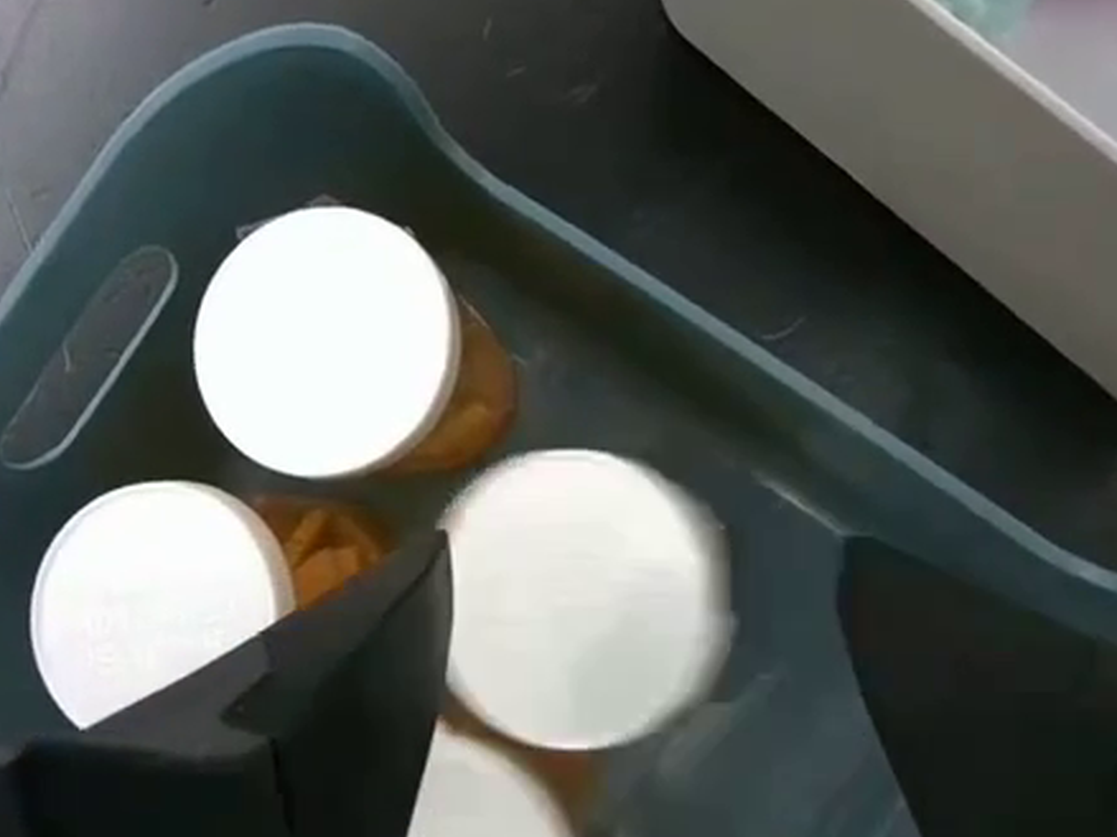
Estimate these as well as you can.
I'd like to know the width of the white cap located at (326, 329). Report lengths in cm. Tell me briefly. For the white cap located at (326, 329), the width is 4.5 cm.
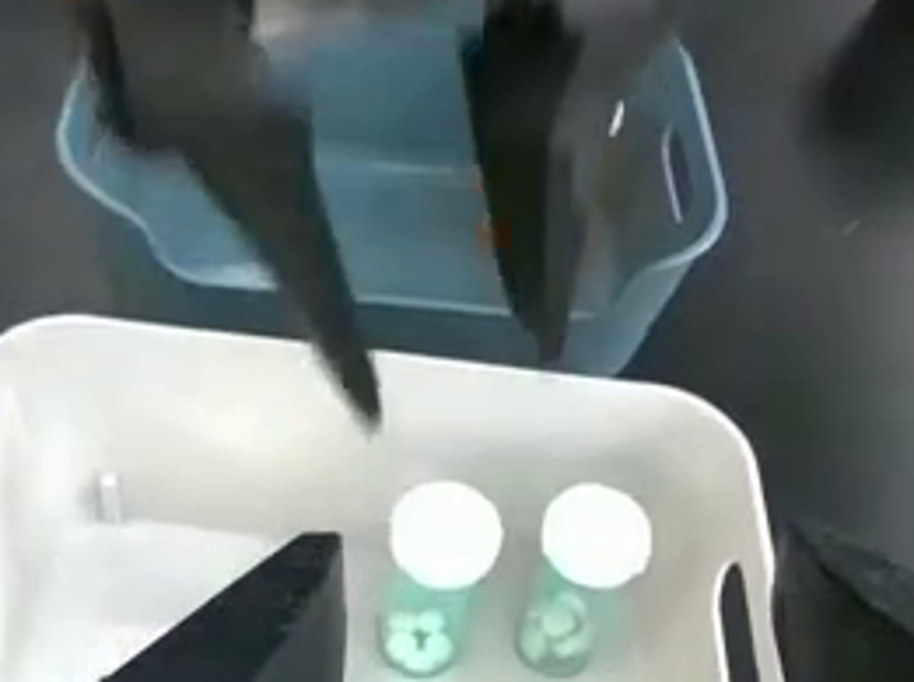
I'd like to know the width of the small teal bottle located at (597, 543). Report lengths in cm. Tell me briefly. For the small teal bottle located at (597, 543), the width is 2.2 cm.
